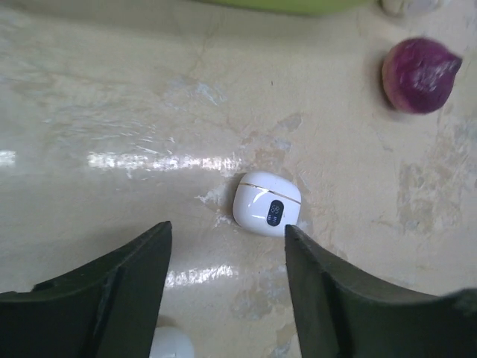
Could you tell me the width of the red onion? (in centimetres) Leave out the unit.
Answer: 6.7
